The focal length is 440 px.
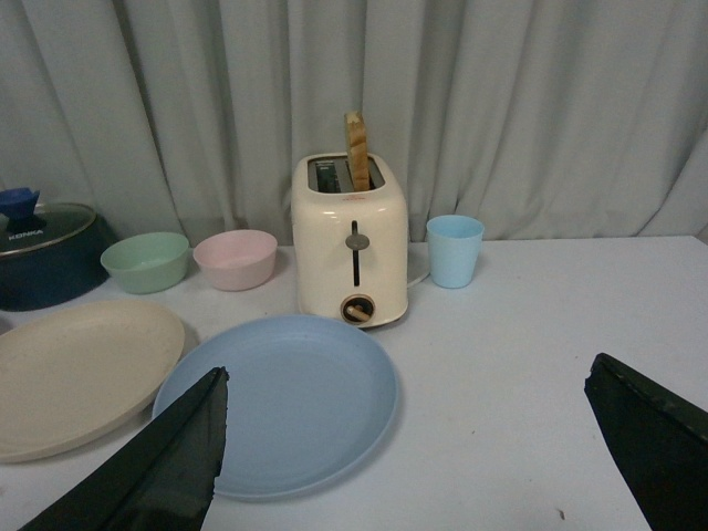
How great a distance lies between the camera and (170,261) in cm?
60.4

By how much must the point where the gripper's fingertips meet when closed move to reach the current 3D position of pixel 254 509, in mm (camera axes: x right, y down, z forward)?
(-86, 165, 244)

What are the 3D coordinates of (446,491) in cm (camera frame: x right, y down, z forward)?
(7.5, 18.0, 35.6)

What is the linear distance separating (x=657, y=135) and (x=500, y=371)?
17.08 inches

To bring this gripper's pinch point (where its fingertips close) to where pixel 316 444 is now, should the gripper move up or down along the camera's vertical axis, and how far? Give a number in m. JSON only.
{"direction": "down", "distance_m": 0.132}

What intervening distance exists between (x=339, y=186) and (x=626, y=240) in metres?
0.510

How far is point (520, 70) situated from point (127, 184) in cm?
57.4

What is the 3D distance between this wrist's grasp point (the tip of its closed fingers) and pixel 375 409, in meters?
0.337

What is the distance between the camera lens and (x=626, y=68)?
1.869 feet

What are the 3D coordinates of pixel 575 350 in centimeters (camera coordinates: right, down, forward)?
(25.3, 9.1, 50.1)

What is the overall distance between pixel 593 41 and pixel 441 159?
0.234 meters

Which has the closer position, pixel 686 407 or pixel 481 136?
pixel 686 407

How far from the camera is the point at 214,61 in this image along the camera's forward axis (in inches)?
22.01

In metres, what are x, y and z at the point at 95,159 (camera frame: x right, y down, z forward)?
(-0.368, -0.158, 0.621)

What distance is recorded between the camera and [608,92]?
0.587 metres

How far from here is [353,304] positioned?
500mm

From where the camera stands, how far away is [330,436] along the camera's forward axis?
39.9 cm

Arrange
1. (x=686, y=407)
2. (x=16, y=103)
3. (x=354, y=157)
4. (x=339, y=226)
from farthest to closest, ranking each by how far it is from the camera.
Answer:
(x=16, y=103), (x=354, y=157), (x=339, y=226), (x=686, y=407)

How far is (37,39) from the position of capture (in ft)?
1.752

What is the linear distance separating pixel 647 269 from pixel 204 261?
652mm

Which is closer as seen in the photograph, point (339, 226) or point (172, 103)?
point (339, 226)

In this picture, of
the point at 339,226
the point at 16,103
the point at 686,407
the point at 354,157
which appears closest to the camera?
the point at 686,407

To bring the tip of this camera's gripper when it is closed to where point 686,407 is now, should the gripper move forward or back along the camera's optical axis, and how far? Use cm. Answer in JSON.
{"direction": "back", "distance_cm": 2.2}

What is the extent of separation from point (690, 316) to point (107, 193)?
0.818 m

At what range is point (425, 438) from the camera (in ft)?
1.313

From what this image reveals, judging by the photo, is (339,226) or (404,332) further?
(404,332)

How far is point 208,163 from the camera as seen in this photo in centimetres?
62.3
